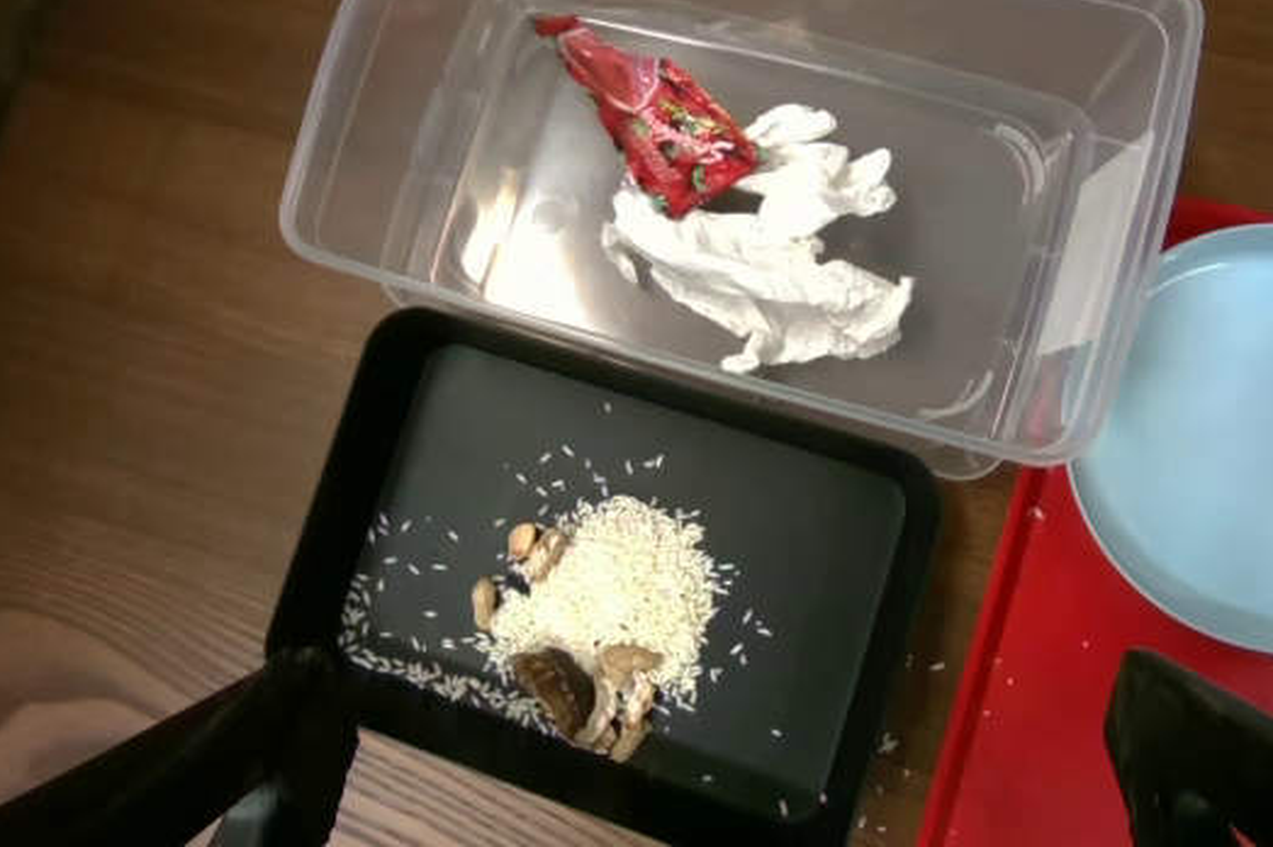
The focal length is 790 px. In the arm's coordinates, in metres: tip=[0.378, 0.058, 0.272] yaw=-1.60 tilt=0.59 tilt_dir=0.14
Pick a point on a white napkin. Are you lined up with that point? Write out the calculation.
White napkin: at (814, 310)
Going straight down, the gripper lands at: (792, 560)
Gap right in the image ≈ 0.010 m
Gap up in the image ≈ 0.111 m
Image right, in the arm's axes = (cos(yaw), sin(yaw)) = (cos(-1.60), sin(-1.60)) = (-0.029, -1.000)
Image up, in the arm's axes = (-sin(yaw), cos(yaw)) = (1.000, -0.029)
Move = gap right × image right + gap up × image up = 0.010 × (-0.029, -1.000) + 0.111 × (1.000, -0.029) = (0.111, -0.013) m
Target = tip + move = (0.378, 0.058) + (0.111, -0.013) = (0.489, 0.045) m
Length of the move = √(0.111² + (-0.013)²) = 0.112 m
Lined up (within 0.02 m)? 0.112 ≥ 0.02, so no
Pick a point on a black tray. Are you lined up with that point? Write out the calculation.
Black tray: at (814, 502)
Going straight down, the gripper lands at: (792, 560)
Gap right in the image ≈ 0.009 m
Gap up in the image ≈ 0.027 m
Image right, in the arm's axes = (cos(yaw), sin(yaw)) = (cos(-1.60), sin(-1.60)) = (-0.029, -1.000)
Image up, in the arm's axes = (-sin(yaw), cos(yaw)) = (1.000, -0.029)
Move = gap right × image right + gap up × image up = 0.009 × (-0.029, -1.000) + 0.027 × (1.000, -0.029) = (0.027, -0.010) m
Target = tip + move = (0.378, 0.058) + (0.027, -0.010) = (0.405, 0.048) m
Length of the move = √(0.027² + (-0.010)²) = 0.029 m
Lined up (within 0.02 m)? 0.029 ≥ 0.02, so no
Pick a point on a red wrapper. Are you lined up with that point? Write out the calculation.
Red wrapper: at (685, 144)
Going straight down, the gripper lands at: (792, 560)
Gap right in the image ≈ -0.050 m
Gap up in the image ≈ 0.190 m
Image right, in the arm's axes = (cos(yaw), sin(yaw)) = (cos(-1.60), sin(-1.60)) = (-0.029, -1.000)
Image up, in the arm's axes = (-sin(yaw), cos(yaw)) = (1.000, -0.029)
Move = gap right × image right + gap up × image up = -0.050 × (-0.029, -1.000) + 0.190 × (1.000, -0.029) = (0.191, 0.044) m
Target = tip + move = (0.378, 0.058) + (0.191, 0.044) = (0.569, 0.102) m
Length of the move = √(0.191² + 0.044²) = 0.196 m
Lined up (within 0.02 m)? 0.196 ≥ 0.02, so no
